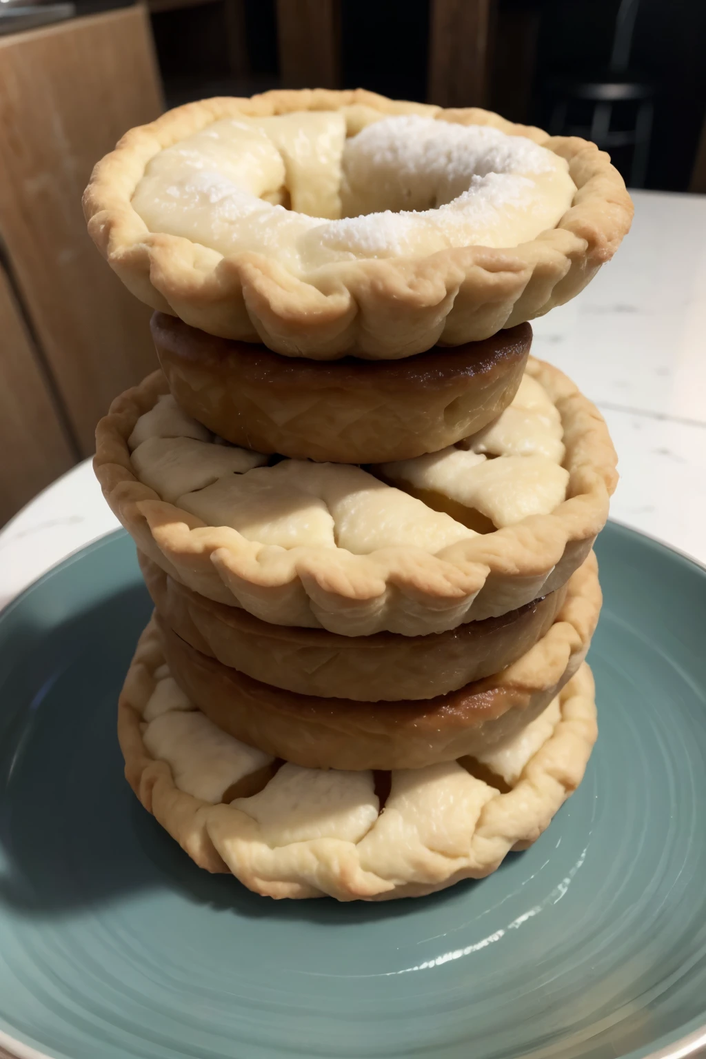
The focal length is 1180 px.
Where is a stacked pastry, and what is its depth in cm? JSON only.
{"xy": [358, 485], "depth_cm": 27.1}
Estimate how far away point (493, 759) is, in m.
0.300
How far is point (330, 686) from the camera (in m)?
0.271
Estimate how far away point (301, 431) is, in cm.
26.3
